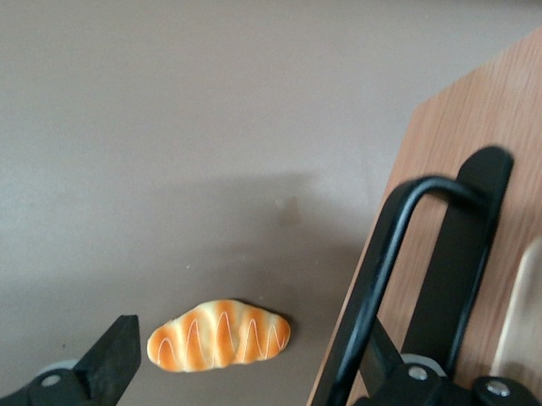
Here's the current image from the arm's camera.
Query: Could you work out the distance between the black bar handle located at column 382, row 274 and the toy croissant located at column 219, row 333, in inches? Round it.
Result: Straight line: 10 inches.
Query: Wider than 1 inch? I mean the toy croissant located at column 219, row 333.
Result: Yes
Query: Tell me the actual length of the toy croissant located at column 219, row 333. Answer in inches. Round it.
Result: Estimated 5 inches.
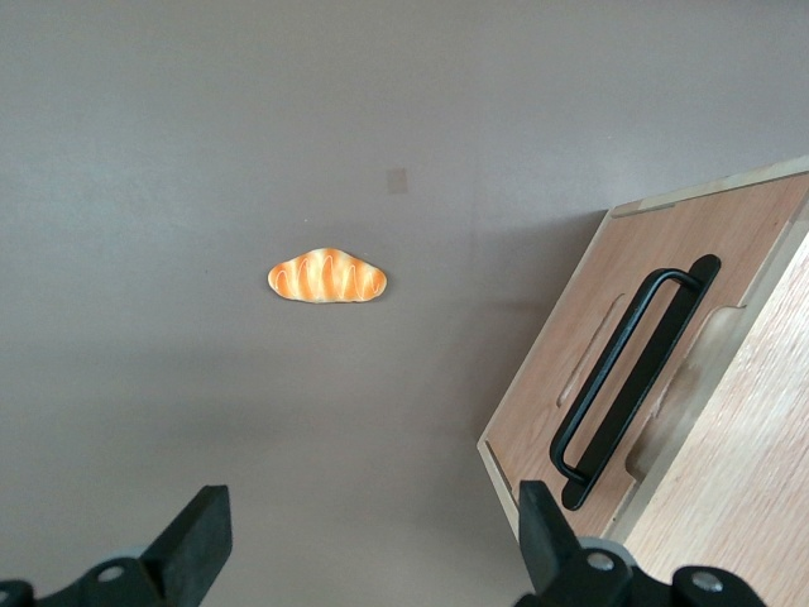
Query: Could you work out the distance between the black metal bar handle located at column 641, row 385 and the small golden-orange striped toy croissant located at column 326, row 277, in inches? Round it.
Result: Straight line: 14 inches.
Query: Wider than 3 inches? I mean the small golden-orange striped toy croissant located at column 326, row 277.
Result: No
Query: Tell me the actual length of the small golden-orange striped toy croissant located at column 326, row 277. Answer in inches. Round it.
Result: Estimated 5 inches.
